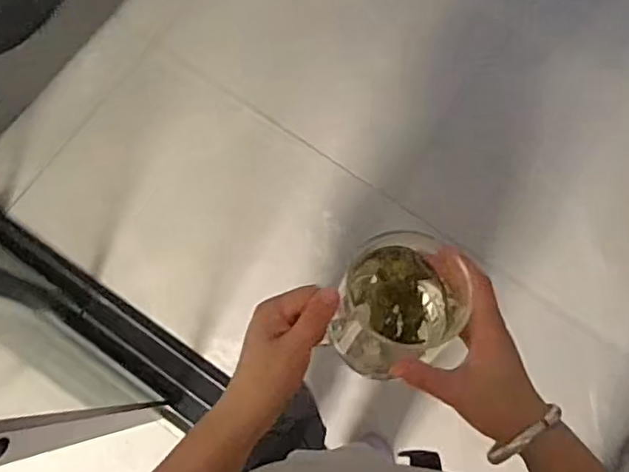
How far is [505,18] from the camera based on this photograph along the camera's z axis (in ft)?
5.996

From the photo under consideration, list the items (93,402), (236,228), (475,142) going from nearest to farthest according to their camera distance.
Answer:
1. (93,402)
2. (236,228)
3. (475,142)

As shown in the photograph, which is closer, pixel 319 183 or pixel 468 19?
pixel 319 183

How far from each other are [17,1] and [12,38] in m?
0.093

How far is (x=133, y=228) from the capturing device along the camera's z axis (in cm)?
164.9

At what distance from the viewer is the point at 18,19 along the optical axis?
1.389m

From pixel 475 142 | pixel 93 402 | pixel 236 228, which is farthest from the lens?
pixel 475 142

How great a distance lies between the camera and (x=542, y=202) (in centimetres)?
171.2

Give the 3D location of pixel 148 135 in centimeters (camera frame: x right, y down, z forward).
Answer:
(-48.3, -29.2, 169.8)

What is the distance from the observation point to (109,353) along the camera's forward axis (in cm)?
145.2

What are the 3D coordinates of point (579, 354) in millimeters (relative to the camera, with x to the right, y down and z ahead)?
(718, 323, 1641)

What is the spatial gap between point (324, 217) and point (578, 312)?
0.741 m

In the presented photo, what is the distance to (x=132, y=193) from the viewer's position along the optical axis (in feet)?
5.428

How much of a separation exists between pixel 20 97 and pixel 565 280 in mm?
1588

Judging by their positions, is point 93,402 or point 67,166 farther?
point 67,166

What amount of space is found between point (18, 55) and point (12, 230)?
1.499 feet

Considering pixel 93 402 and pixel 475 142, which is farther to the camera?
pixel 475 142

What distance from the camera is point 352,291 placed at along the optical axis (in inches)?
18.86

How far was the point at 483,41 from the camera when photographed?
73.36 inches

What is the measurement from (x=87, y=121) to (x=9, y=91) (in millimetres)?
233

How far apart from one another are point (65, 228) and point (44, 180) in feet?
0.507

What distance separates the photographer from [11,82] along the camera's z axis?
151.8 cm

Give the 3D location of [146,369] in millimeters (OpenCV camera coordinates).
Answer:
(-425, 338, 1474)
